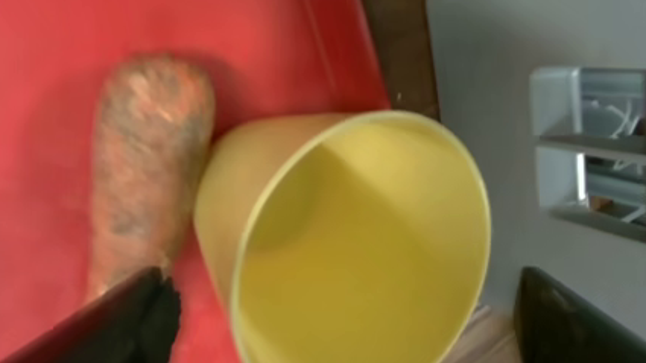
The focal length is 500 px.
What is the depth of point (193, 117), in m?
0.142
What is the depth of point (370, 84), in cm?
19.7
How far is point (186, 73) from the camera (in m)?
0.141
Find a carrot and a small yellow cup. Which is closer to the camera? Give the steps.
Carrot: at (154, 111), depth ≈ 13.8 cm
Small yellow cup: at (342, 210), depth ≈ 18.4 cm
Compare the depths: 13.8 < 18.4
Closer to the camera: carrot
